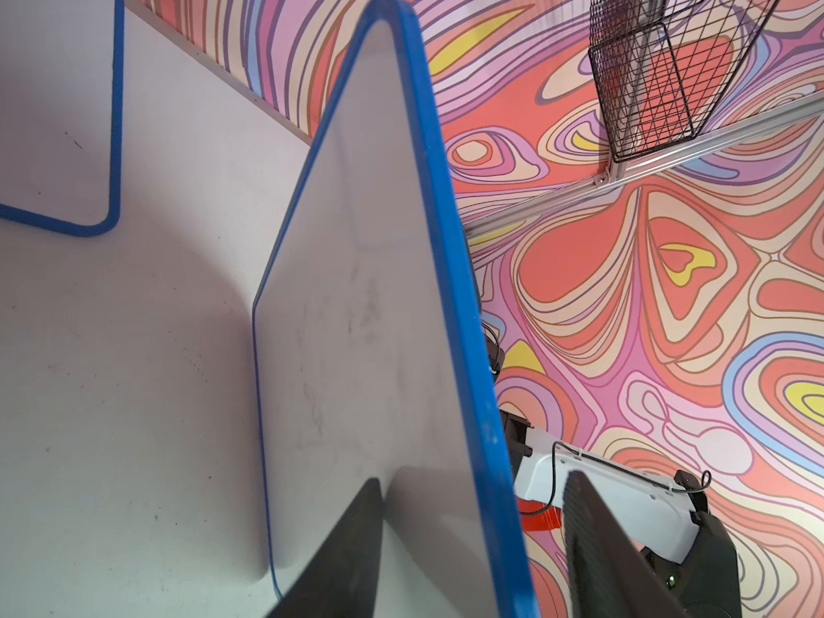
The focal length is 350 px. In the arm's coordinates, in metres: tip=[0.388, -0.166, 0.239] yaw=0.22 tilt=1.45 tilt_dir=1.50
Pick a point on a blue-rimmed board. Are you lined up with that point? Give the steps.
Blue-rimmed board: pixel (62, 130)
Spot straight below the gripper: (2, 569)
Error right in the image ≈ -0.118 m (measured parallel to the ground, though from here the point appears right of the landing spot)
Error up in the image ≈ 0.196 m
Image right, in the arm's axes = (cos(yaw), sin(yaw)) = (cos(0.22), sin(0.22)) = (0.976, 0.218)
Image up, in the arm's axes = (-sin(yaw), cos(yaw)) = (-0.218, 0.976)
Move = error right × image right + error up × image up = -0.118 × (0.976, 0.218) + 0.196 × (-0.218, 0.976) = (-0.158, 0.166) m
Target = tip + move = (0.388, -0.166) + (-0.158, 0.166) = (0.230, 0.000) m
Length of the move = √((-0.158)² + 0.166²) = 0.229 m
Lined up (within 0.02 m)? 0.229 ≥ 0.02, so no
